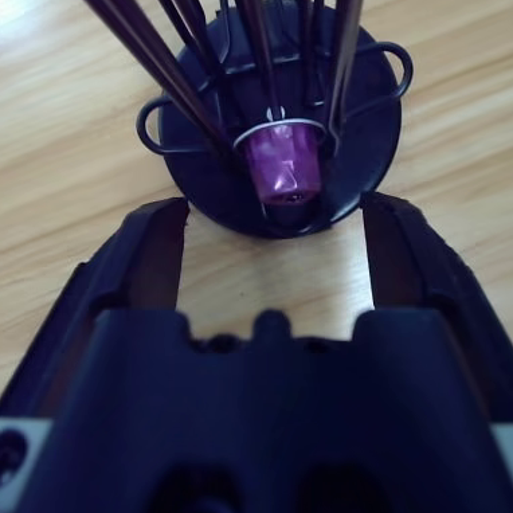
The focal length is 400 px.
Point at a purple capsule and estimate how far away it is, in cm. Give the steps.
Pixel: (282, 167)
Edges: (278, 121), (278, 206)
Size in pixels = 206 − 121 = 85 px
Actual size ≈ 3.1 cm
Distance from the camera = focal length × actual size ÷ size in pixels = 400 × 3.1 ÷ 85 = 14.6 cm
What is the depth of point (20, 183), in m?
0.199
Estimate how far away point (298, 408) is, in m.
0.048
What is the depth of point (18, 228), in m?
0.197
